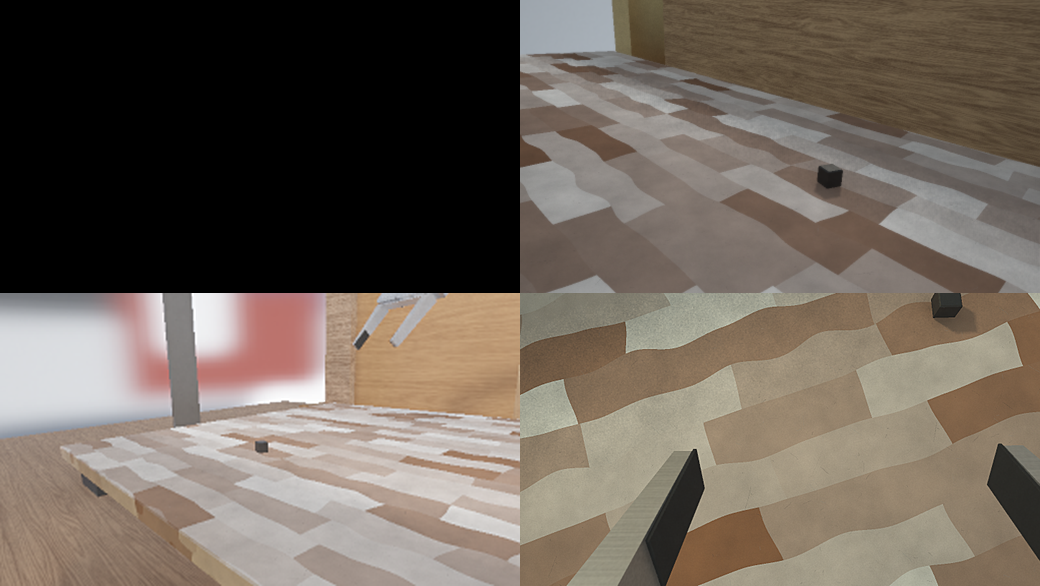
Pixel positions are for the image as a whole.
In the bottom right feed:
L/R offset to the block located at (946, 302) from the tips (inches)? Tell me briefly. Close to 4.6 inches to the right.
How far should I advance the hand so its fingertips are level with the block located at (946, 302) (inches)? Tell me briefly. Around 9.8 inches forward.
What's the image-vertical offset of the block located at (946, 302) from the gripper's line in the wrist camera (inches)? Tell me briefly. That's 0.3 inches up, gripper frame.
